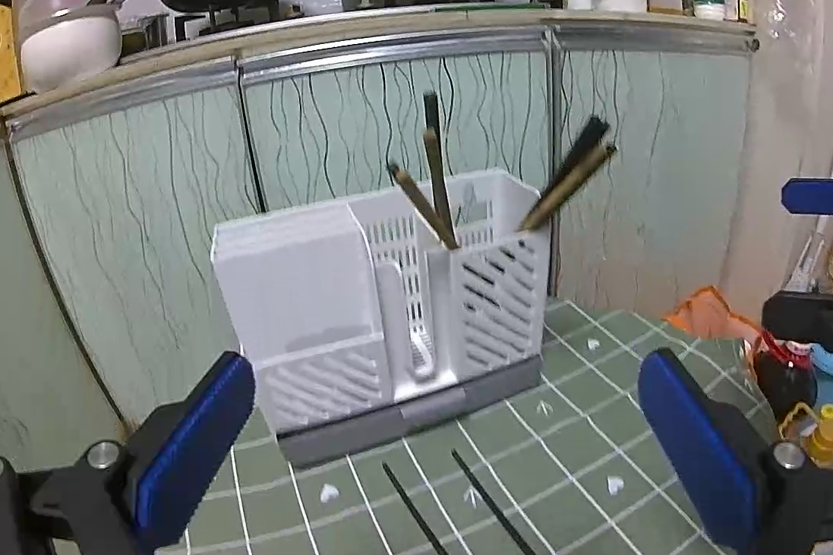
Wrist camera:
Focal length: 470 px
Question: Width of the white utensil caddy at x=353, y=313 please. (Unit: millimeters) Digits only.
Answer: 166

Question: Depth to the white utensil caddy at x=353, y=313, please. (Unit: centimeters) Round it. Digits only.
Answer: 32

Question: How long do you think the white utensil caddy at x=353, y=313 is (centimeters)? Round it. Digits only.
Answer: 24

